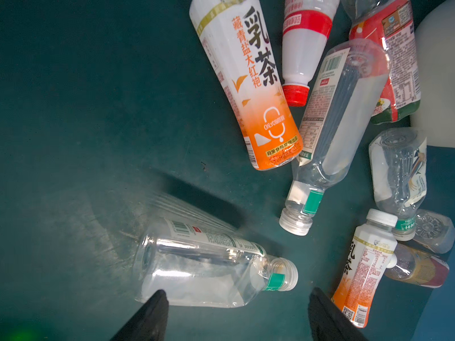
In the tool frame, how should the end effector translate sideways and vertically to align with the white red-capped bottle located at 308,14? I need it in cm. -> You'd move 6.9 centimeters to the right and 13.9 centimeters up.
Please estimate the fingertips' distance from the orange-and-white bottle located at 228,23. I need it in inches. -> Around 7.0 inches, I'd say.
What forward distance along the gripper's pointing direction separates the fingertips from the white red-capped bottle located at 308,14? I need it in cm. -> Still 16.6 centimeters.
